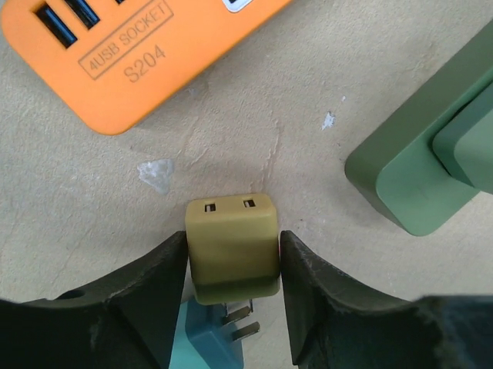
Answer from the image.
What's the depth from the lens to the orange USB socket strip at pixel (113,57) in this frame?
About 9.5 cm.
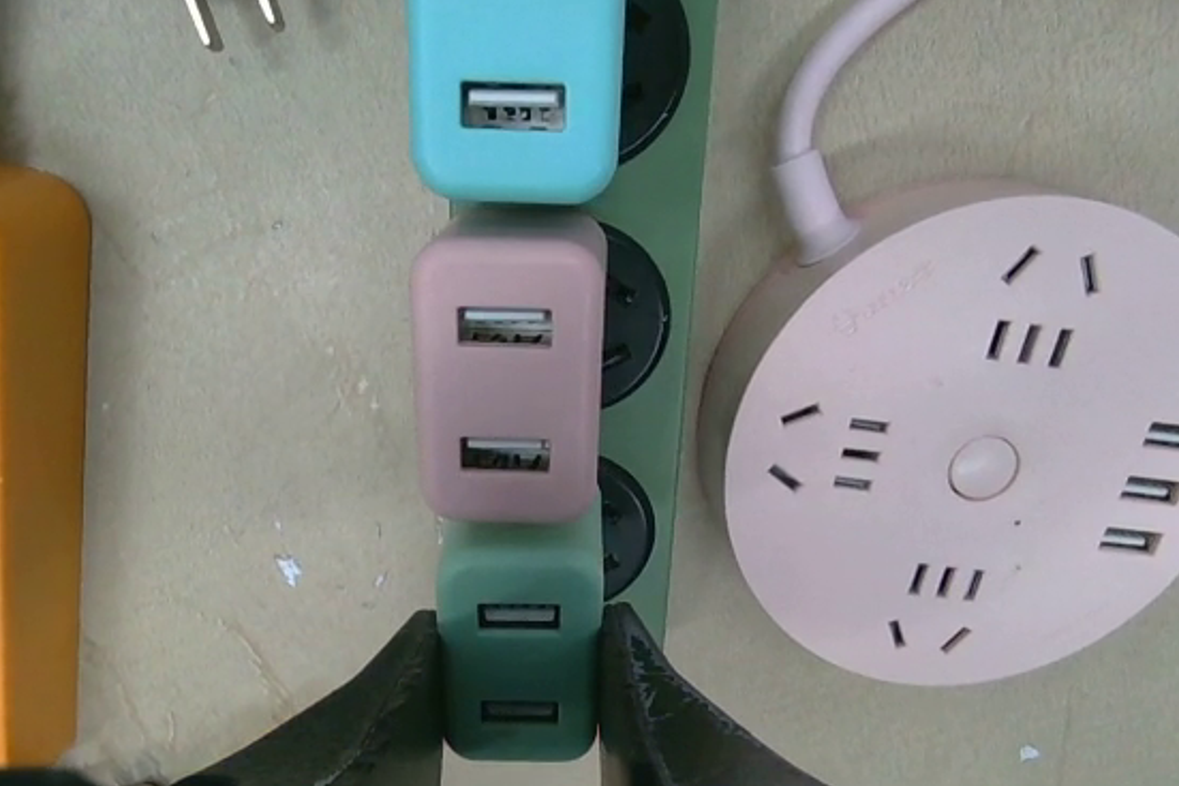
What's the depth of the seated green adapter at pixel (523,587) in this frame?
About 12.2 cm.
